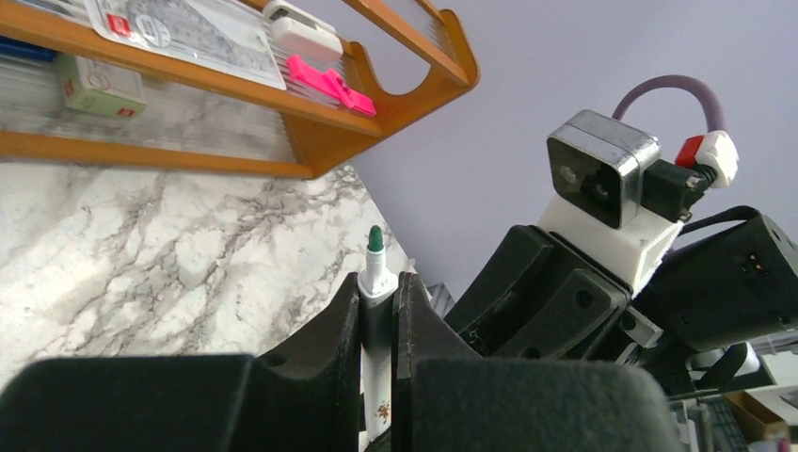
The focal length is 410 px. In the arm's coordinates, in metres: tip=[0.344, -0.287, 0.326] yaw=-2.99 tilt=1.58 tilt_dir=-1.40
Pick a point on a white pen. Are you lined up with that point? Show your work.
White pen: pixel (376, 275)
Where the gripper would land if lowered straight down: (34, 427)
Offset right in the picture ~ -0.022 m, ignoring height (the point only appears right of the landing spot because of the viewpoint)
Offset up in the picture ~ -0.015 m, ignoring height (the point only appears above the landing spot because of the viewpoint)
Picture right, in the arm's axes = (cos(yaw), sin(yaw)) = (cos(-2.99), sin(-2.99)) = (-0.989, -0.151)
Picture up, in the arm's axes = (-sin(yaw), cos(yaw)) = (0.151, -0.989)
Move = offset right * picture right + offset up * picture up = -0.022 * (-0.989, -0.151) + (-0.015) * (0.151, -0.989) = (0.019, 0.018) m
Target = tip + move = (0.344, -0.287) + (0.019, 0.018) = (0.363, -0.269) m
Distance to move = sqrt(0.019**2 + 0.018**2) = 0.026 m
Lined up (within 0.02 m)? 0.026 >= 0.02, so no
